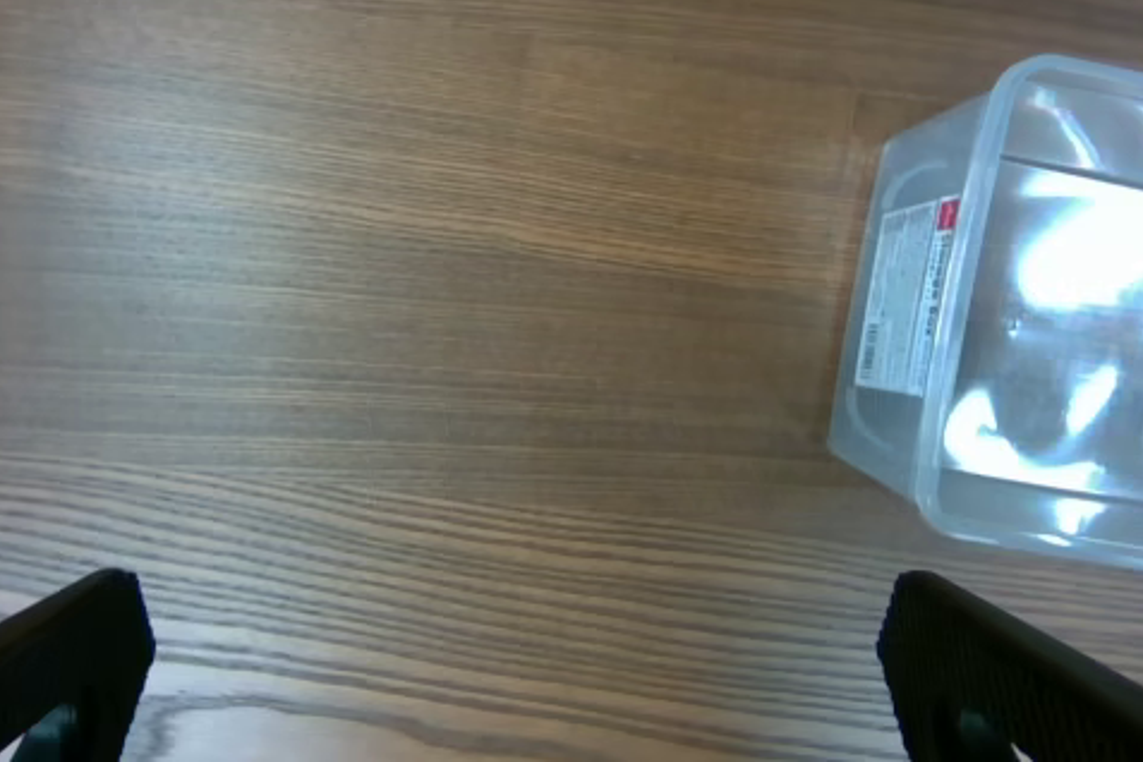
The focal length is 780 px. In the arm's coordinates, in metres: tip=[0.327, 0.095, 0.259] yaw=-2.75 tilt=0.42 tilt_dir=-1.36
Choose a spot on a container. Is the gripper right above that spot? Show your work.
Container: pixel (1060, 394)
Spot straight below the gripper: (473, 380)
Error right in the picture ~ 0.302 m
Error up in the picture ~ -0.009 m
Picture right, in the arm's axes = (cos(yaw), sin(yaw)) = (cos(-2.75), sin(-2.75)) = (-0.924, -0.382)
Picture up, in the arm's axes = (-sin(yaw), cos(yaw)) = (0.382, -0.924)
Move = error right * picture right + error up * picture up = 0.302 * (-0.924, -0.382) + (-0.009) * (0.382, -0.924) = (-0.282, -0.107) m
Target = tip + move = (0.327, 0.095) + (-0.282, -0.107) = (0.045, -0.012) m
Distance to move = sqrt((-0.282)**2 + (-0.107)**2) = 0.302 m
Lined up (within 0.02 m)? 0.302 >= 0.02, so no
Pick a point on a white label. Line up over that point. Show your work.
White label: pixel (916, 233)
Spot straight below the gripper: (473, 380)
Error right in the picture ~ 0.189 m
Error up in the picture ~ 0.068 m
Picture right, in the arm's axes = (cos(yaw), sin(yaw)) = (cos(-2.75), sin(-2.75)) = (-0.924, -0.382)
Picture up, in the arm's axes = (-sin(yaw), cos(yaw)) = (0.382, -0.924)
Move = error right * picture right + error up * picture up = 0.189 * (-0.924, -0.382) + 0.068 * (0.382, -0.924) = (-0.149, -0.135) m
Target = tip + move = (0.327, 0.095) + (-0.149, -0.135) = (0.178, -0.040) m
Distance to move = sqrt((-0.149)**2 + (-0.135)**2) = 0.201 m
Lined up before the move (within 0.02 m)? 0.201 >= 0.02, so no
